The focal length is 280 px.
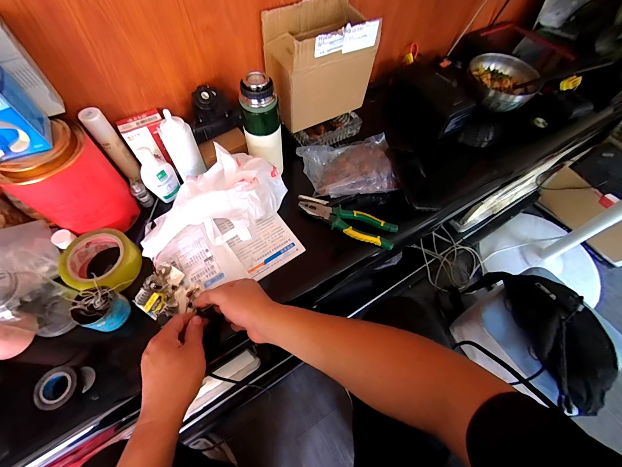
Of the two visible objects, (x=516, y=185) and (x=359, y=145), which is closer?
(x=359, y=145)

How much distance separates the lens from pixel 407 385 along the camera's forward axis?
0.282 meters

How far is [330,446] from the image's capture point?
707 millimetres

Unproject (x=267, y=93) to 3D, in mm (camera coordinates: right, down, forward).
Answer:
(-68, -217, 439)

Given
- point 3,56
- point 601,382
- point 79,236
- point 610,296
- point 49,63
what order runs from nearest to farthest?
1. point 3,56
2. point 49,63
3. point 79,236
4. point 601,382
5. point 610,296

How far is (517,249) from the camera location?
93.5cm

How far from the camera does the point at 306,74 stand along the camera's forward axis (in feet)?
1.650

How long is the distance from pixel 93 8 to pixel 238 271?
41.6 cm

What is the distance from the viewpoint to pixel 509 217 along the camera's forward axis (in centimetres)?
98.6

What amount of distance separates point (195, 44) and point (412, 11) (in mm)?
513

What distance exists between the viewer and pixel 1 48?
0.333m

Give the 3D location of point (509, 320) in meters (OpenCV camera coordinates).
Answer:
(0.444, 0.194, 0.629)

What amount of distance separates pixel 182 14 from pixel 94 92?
18.6cm

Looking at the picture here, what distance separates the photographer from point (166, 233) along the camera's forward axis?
1.322ft

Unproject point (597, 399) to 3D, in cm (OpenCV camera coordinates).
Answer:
(54.3, 31.4, 53.4)

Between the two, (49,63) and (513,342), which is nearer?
(49,63)

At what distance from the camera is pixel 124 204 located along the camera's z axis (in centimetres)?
50.4

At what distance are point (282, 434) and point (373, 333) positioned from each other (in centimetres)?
57.3

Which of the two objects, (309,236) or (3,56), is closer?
(3,56)

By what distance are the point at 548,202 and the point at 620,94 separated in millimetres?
363

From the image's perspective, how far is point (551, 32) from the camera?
2.864 feet

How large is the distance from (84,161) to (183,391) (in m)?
0.360

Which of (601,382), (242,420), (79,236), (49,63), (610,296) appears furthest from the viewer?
(610,296)
